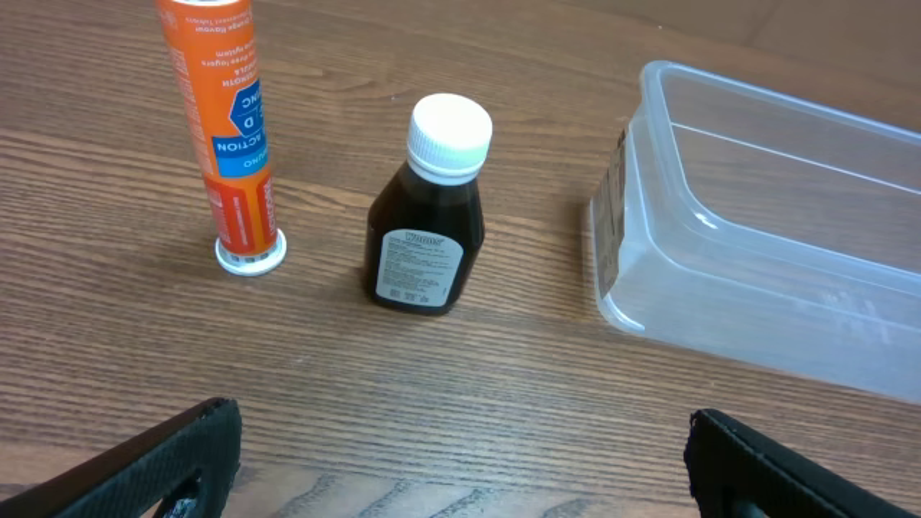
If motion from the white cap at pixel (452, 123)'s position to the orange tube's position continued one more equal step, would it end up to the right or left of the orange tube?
Left
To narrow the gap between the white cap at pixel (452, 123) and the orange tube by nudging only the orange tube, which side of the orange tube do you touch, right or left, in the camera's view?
Left
